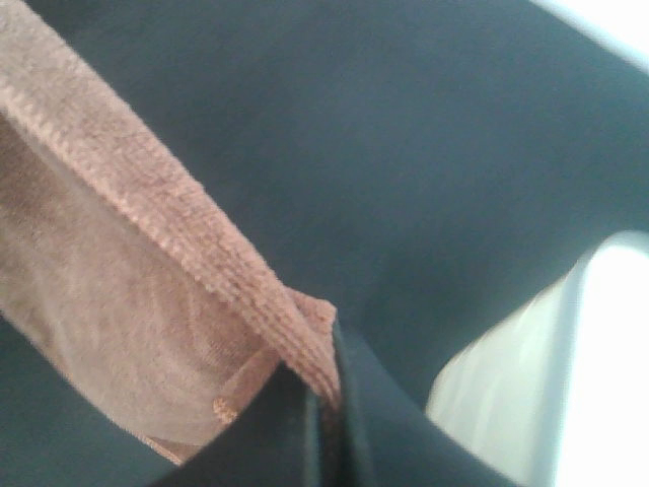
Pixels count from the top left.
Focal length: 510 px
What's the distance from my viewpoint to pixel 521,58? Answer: 77.1 cm
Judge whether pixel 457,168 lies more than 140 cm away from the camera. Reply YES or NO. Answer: NO
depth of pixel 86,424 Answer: 38.8 cm
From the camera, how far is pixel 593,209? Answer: 64.5 cm
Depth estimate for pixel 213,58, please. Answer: 60.9 cm
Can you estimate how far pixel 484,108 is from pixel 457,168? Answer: 12.7 cm
